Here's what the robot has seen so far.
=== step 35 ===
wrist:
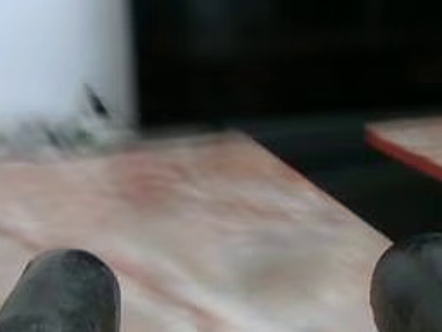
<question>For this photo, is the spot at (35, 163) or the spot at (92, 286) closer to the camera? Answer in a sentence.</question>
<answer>I'd say the spot at (92, 286).</answer>
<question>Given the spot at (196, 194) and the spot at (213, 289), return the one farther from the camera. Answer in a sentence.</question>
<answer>The spot at (196, 194) is deeper.</answer>
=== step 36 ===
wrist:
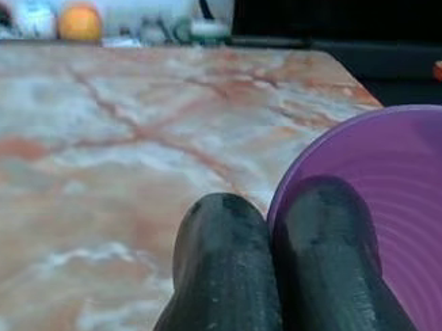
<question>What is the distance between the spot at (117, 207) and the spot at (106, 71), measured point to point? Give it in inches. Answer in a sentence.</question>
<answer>The distance is about 13.3 in.</answer>
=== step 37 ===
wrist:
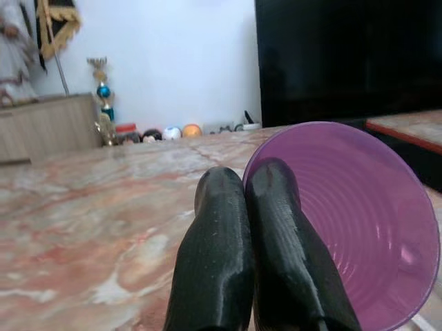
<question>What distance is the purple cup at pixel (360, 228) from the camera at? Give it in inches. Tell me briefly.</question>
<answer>Approximately 5.0 in.</answer>
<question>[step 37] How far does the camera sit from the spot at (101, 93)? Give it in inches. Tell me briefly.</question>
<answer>Around 54.9 in.</answer>
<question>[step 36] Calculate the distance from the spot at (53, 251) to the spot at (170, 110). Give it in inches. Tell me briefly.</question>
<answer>Close to 10.7 in.</answer>
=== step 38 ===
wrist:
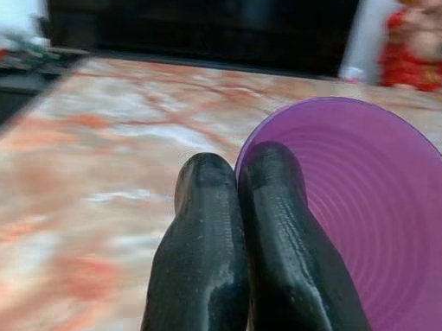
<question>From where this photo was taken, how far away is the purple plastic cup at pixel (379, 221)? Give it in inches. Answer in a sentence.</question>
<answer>The camera is 5.2 in from the purple plastic cup at pixel (379, 221).</answer>
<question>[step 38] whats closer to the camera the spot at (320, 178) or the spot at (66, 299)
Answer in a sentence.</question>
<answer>That's the spot at (320, 178).</answer>
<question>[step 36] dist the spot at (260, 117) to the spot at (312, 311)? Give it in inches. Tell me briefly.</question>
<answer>About 21.9 in.</answer>
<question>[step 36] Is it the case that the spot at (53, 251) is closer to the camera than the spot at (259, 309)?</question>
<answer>no</answer>
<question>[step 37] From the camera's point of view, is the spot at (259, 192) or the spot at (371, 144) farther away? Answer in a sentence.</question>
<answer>The spot at (371, 144) is further away.</answer>
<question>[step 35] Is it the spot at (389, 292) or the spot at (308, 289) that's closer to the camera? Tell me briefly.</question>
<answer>Should be the spot at (389, 292).</answer>
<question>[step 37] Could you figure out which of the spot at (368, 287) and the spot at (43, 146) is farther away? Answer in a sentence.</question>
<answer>That would be the spot at (43, 146).</answer>
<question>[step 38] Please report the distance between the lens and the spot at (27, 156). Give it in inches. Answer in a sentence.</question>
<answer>The depth is 15.0 in.</answer>
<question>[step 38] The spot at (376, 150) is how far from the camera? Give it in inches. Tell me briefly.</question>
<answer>Roughly 5.0 in from the viewpoint.</answer>
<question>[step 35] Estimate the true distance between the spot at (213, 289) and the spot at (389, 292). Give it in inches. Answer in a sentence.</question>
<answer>They're about 17.3 in apart.</answer>
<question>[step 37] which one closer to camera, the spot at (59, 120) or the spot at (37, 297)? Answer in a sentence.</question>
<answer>The spot at (37, 297) is in front.</answer>
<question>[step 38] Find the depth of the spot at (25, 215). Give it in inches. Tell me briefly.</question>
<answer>Estimated at 11.7 in.</answer>
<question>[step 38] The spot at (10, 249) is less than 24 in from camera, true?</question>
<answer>yes</answer>
